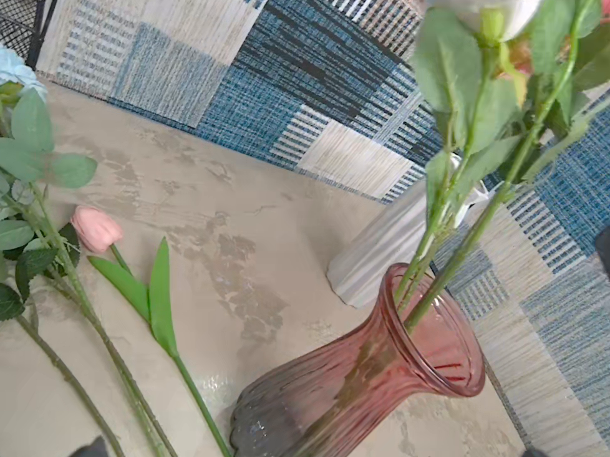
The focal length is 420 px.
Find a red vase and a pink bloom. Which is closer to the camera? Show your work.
Red vase: at (308, 411), depth ~ 33.2 cm
Pink bloom: at (96, 226), depth ~ 39.0 cm
Compare the depths: 33.2 < 39.0
Closer: red vase
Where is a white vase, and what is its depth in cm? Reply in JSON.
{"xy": [383, 244], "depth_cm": 57.1}
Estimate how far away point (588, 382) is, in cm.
70.7
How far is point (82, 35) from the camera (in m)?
0.494
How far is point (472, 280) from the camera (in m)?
0.895
